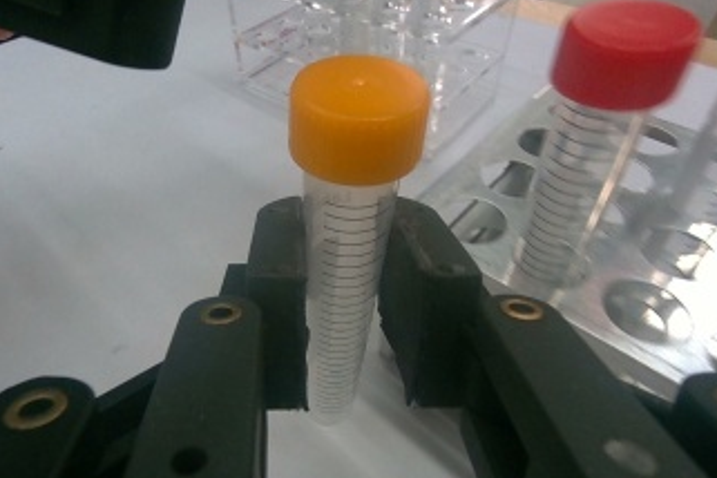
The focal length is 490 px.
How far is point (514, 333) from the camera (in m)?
0.068
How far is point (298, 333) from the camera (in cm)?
7.8
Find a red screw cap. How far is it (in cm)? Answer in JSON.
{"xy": [628, 43], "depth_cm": 7.8}
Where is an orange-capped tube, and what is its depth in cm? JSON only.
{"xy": [358, 97], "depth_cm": 6.6}
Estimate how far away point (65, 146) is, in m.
0.301
